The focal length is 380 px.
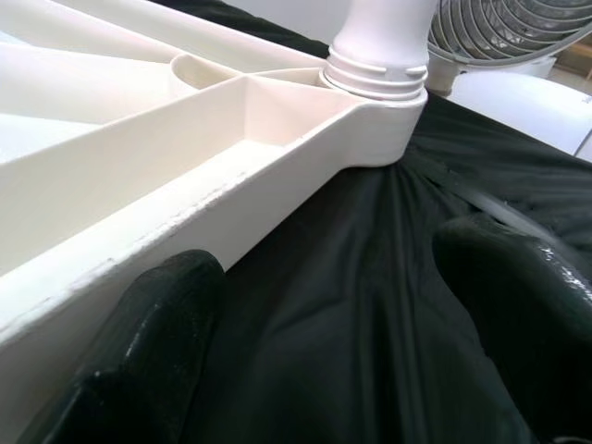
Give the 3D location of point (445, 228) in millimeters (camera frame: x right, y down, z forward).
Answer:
(39, 3, 99)

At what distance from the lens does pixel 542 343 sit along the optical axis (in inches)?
2.49

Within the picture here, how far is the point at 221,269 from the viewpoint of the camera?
0.092 metres

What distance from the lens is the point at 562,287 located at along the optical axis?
6.2 centimetres

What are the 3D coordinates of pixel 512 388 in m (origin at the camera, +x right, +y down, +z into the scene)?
(0.042, 0.033, 0.073)

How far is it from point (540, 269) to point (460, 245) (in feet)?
0.077

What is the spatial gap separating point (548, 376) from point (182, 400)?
0.065m

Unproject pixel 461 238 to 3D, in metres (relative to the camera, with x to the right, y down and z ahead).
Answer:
(0.040, 0.005, 0.090)

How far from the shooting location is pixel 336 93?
0.640 ft

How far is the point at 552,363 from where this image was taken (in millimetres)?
61

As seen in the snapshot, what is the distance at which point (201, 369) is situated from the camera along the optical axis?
0.282 ft

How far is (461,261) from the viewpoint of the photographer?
0.290 ft

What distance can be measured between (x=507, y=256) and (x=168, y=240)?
0.075 meters

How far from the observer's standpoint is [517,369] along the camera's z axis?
0.070 meters

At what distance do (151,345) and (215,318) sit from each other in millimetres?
30

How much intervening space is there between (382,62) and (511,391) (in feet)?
0.536

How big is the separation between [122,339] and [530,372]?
0.070 meters

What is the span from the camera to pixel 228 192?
100 millimetres
